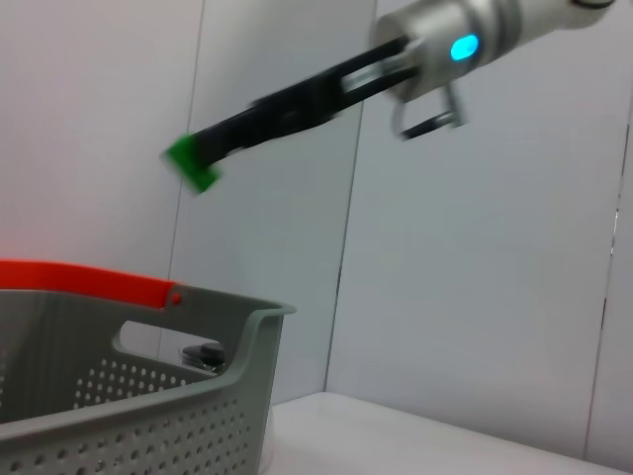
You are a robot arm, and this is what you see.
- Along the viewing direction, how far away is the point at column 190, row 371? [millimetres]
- 465 millimetres.
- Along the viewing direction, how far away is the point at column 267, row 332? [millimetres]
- 367 millimetres.
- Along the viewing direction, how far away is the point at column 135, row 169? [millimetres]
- 595 millimetres.
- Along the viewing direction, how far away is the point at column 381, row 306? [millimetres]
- 951 millimetres.
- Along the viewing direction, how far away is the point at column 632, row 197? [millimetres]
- 820 millimetres.
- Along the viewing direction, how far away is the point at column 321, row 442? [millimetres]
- 733 millimetres.
